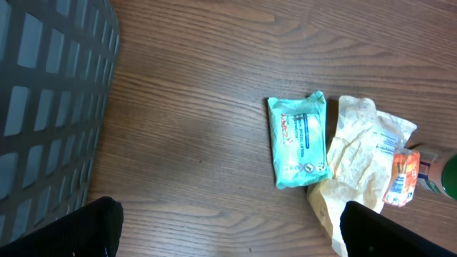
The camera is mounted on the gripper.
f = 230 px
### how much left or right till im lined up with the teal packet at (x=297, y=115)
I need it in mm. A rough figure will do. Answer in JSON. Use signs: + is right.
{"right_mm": 89}

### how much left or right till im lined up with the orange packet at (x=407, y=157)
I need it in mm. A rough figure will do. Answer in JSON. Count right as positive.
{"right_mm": 237}

